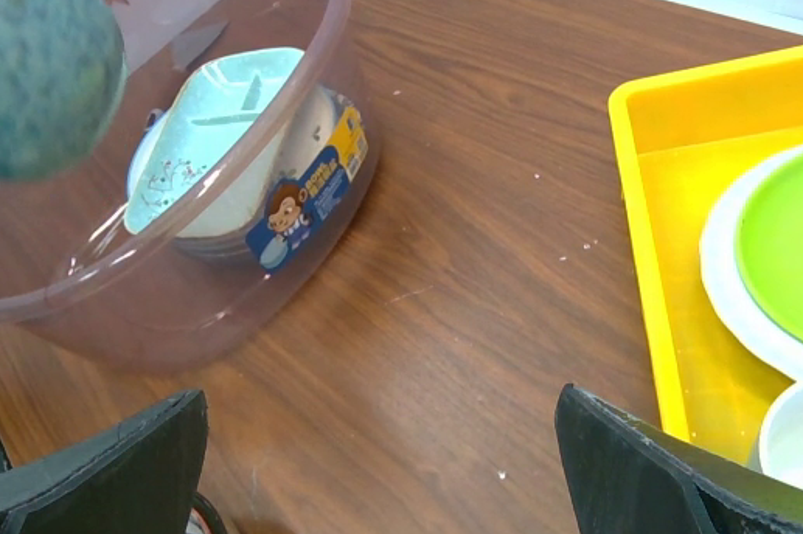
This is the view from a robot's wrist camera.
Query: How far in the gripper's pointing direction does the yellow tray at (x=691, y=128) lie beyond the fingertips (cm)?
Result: about 31.0cm
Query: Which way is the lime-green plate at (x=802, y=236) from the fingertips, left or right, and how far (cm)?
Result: 24.7cm to the right
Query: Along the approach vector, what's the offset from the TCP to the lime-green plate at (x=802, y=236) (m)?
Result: about 0.187m
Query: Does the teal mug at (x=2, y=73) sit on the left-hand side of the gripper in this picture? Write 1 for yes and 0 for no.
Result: 1
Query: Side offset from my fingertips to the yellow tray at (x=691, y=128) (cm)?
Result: 22.3cm to the right
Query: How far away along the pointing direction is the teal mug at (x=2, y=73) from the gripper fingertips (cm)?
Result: about 15.0cm
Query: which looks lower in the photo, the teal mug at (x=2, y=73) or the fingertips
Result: the fingertips
